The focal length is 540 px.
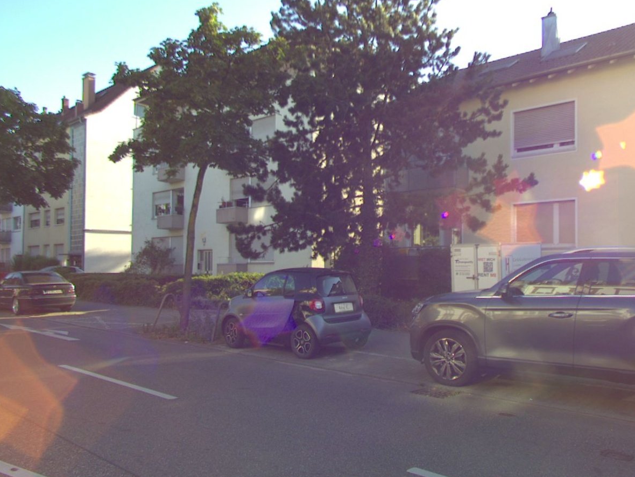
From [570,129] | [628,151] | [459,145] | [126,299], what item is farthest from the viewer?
[126,299]

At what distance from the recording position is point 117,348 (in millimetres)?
10535

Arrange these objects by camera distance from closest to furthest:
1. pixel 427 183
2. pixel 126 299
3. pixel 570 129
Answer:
pixel 570 129
pixel 427 183
pixel 126 299

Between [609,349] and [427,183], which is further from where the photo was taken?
[427,183]

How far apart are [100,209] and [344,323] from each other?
115 feet

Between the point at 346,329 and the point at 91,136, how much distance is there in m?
36.1

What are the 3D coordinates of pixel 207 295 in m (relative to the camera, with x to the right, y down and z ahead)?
(-4.15, 2.12, 20.49)

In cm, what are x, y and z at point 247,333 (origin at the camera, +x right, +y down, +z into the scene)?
(-133, 177, 1026)

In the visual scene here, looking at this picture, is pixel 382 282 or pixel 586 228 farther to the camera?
pixel 382 282

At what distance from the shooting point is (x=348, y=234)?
619 inches

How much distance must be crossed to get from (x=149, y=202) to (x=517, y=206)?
2380 centimetres

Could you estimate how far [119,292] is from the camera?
72.4 feet

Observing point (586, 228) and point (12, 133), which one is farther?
point (12, 133)

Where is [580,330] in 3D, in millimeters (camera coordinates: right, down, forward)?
(3004, 1015, 6050)

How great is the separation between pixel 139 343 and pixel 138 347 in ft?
2.28

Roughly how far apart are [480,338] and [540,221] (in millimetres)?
12385

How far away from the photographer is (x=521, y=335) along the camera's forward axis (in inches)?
257

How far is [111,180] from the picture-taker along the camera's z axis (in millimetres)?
41043

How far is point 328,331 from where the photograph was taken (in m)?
9.18

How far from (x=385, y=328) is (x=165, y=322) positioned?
21.8 ft

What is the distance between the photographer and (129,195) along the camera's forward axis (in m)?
42.1

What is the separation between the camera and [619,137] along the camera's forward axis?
16285mm

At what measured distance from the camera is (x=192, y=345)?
11.0 metres
